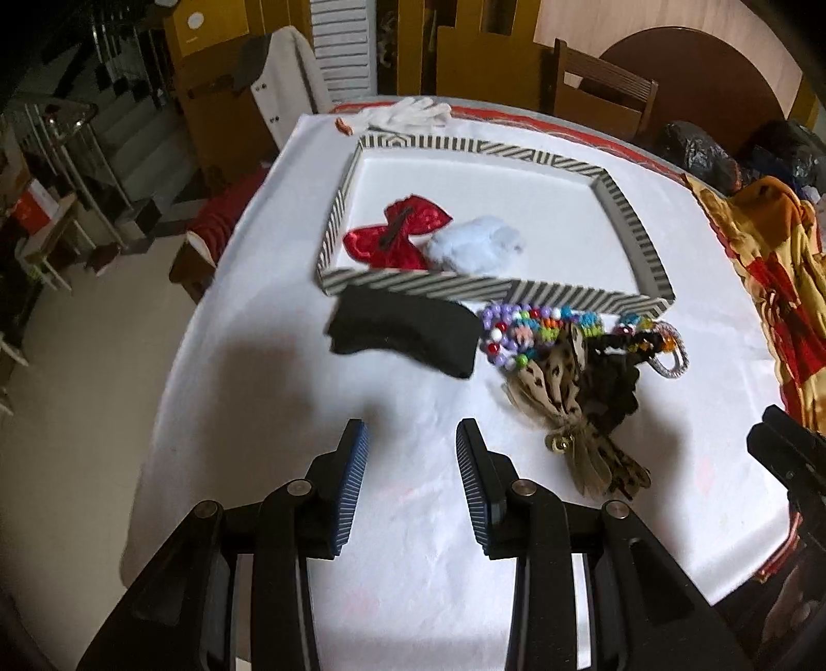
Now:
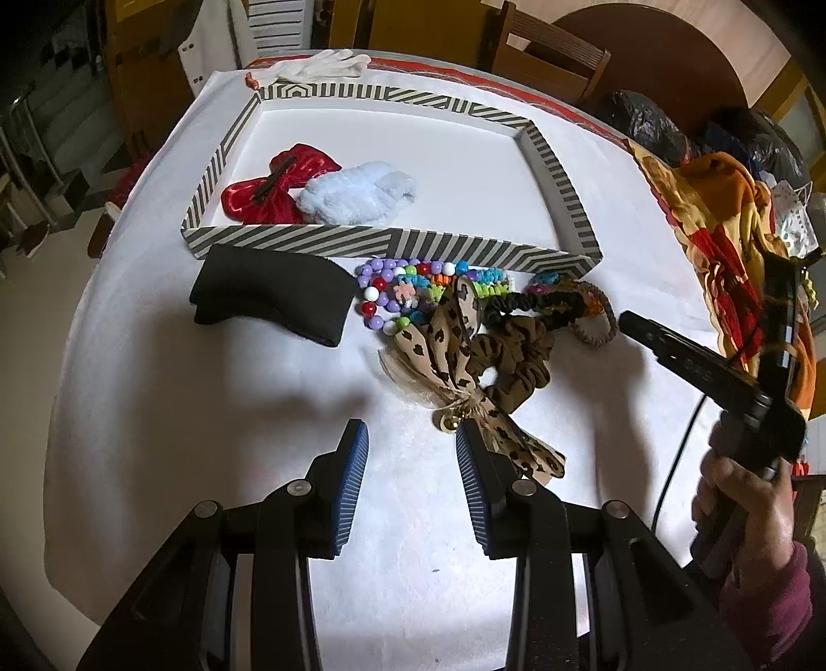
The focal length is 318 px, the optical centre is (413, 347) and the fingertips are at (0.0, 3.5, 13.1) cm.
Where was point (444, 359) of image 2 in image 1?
[558, 390]
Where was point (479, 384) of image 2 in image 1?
[584, 411]
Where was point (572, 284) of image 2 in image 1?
[651, 324]
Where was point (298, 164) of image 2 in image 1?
[415, 214]
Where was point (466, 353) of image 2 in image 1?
[577, 385]
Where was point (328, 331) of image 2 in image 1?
[462, 365]
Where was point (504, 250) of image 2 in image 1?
[599, 296]
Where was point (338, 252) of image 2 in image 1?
[463, 296]
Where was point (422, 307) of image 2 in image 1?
[536, 346]
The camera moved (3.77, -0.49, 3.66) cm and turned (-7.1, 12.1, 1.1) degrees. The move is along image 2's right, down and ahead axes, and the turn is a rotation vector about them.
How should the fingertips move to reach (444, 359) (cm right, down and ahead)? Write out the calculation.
In image 1: (558, 390)
Lens distortion: too large to triangulate
Depth by eye ≈ 18.1 cm
Right of the camera = (x − centre x) × depth ÷ focal length = (444 − 413) × 18.1 ÷ 318 = 1.8 cm
Down from the camera = (y − centre y) × depth ÷ focal length = (359 − 347) × 18.1 ÷ 318 = 0.7 cm
Offset = (right, down, depth) − fingertips = (1.8, 0.7, 18.1) − (0.0, 3.5, 13.1) = (1.8, -2.8, 5.0) cm
If I closed now, would that point be between the fingertips? no
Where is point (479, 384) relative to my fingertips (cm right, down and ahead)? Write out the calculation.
In image 1: (584, 411)
Lens distortion: too large to triangulate
Depth by eye ≈ 19.8 cm
Right of the camera = (x − centre x) × depth ÷ focal length = (479 − 413) × 19.8 ÷ 318 = 4.1 cm
Down from the camera = (y − centre y) × depth ÷ focal length = (384 − 347) × 19.8 ÷ 318 = 2.3 cm
Offset = (right, down, depth) − fingertips = (4.1, 2.3, 19.8) − (0.0, 3.5, 13.1) = (4.1, -1.2, 6.7) cm
If I closed now, would that point be between the fingertips? no
